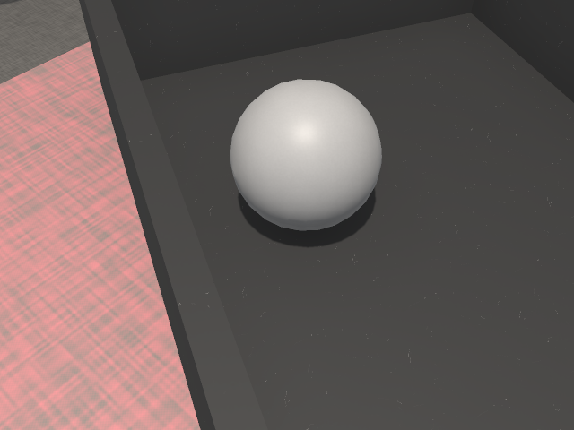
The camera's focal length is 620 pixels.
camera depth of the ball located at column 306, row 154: 24.2 cm.
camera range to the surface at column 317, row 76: 37.5 cm.
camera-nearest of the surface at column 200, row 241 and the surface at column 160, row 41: The surface at column 200, row 241.
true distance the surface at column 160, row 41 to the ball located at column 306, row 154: 16.2 cm.
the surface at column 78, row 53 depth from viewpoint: 39.8 cm.
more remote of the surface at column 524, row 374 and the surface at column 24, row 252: The surface at column 24, row 252.
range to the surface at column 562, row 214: 29.6 cm.
